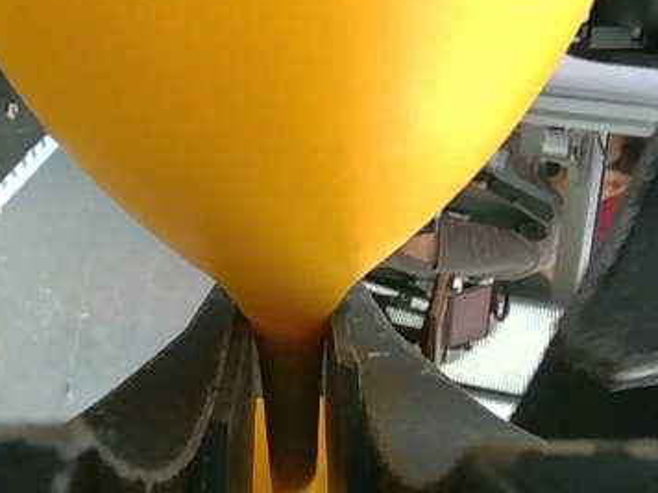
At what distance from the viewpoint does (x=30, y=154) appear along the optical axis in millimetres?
495

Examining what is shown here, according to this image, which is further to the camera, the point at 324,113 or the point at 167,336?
the point at 167,336

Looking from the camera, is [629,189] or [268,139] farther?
[629,189]

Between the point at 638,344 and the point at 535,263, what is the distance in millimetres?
1509

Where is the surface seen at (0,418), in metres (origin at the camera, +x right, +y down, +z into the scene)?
(-0.210, 0.109, 0.516)

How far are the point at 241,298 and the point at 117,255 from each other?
0.547 meters

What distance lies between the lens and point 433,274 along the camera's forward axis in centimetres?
167.3

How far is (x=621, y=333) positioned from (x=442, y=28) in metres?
0.079

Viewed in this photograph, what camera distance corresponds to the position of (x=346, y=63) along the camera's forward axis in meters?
0.071

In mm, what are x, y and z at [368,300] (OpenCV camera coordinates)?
(6, 8, 119)

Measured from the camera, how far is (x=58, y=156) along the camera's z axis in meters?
0.528

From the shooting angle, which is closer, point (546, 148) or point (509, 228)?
point (546, 148)

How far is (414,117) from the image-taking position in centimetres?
7.8

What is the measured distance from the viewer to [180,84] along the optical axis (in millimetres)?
73

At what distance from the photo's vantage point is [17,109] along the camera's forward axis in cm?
46.7

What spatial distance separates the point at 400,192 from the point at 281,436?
0.153 feet

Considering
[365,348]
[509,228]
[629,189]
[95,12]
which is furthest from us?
[509,228]

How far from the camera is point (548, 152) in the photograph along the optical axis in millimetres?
1100

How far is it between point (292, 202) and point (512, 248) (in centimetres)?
155.0

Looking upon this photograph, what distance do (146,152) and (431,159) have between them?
1.16 inches

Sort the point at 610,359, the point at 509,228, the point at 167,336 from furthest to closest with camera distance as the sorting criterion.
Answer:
the point at 509,228
the point at 167,336
the point at 610,359

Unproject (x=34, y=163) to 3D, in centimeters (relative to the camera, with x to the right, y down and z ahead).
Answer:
(-18.8, -5.3, 50.0)

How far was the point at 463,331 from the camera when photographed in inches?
150.58
